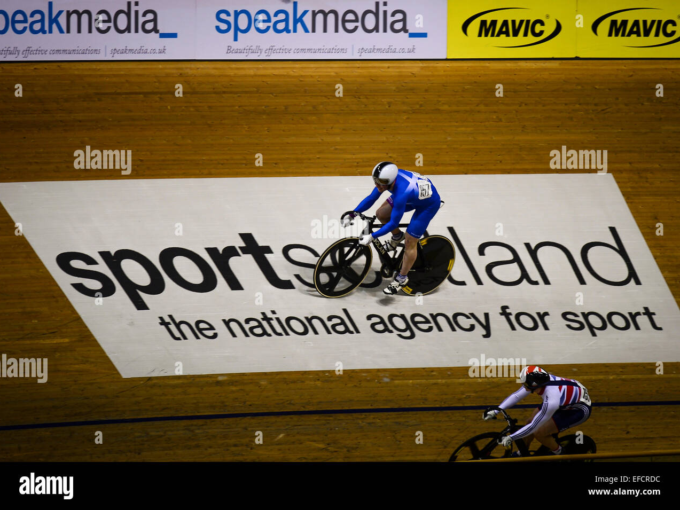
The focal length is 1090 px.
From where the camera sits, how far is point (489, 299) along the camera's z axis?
38.7ft

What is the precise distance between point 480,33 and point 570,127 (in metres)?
1.44

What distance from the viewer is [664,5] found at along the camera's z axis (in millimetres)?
11821

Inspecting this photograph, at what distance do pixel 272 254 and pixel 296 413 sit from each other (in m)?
1.72

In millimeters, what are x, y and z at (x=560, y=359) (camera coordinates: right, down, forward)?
(2379, 1123, 11712)

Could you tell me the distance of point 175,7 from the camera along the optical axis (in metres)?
11.7

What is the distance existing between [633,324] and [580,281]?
0.75 metres

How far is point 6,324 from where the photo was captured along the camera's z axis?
11.7m

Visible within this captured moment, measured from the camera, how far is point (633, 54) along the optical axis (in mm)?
11899

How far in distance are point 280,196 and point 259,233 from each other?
1.53 ft

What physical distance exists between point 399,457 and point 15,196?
16.4 ft

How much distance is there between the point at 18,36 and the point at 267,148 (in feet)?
9.58

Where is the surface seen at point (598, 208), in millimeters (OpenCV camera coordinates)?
(2825, -515, 11891)

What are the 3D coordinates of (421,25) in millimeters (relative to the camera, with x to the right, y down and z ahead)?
(877, -2475, 11727)

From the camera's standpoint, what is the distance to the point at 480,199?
467 inches

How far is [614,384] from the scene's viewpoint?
38.4 ft

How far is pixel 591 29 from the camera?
11.8 m

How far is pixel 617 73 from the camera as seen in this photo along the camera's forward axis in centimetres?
1194
